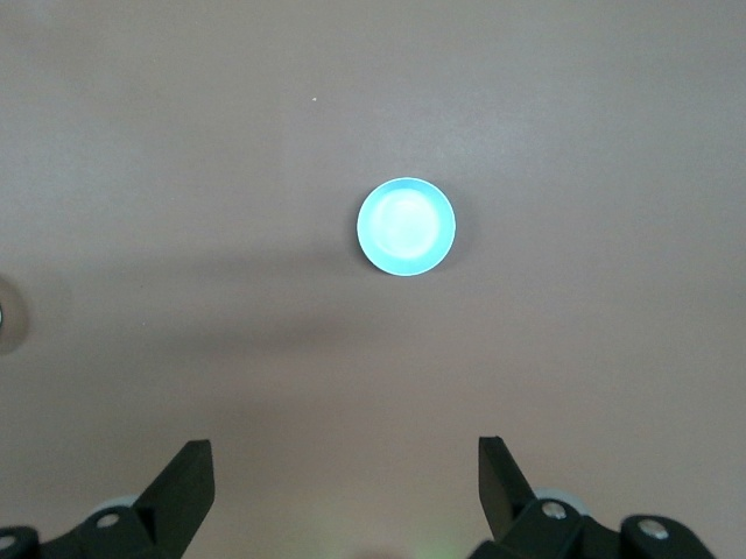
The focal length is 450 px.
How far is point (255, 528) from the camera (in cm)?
69.2
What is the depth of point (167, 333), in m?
0.628
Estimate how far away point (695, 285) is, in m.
0.611
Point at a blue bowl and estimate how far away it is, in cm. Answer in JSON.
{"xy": [405, 220], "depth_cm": 59.1}
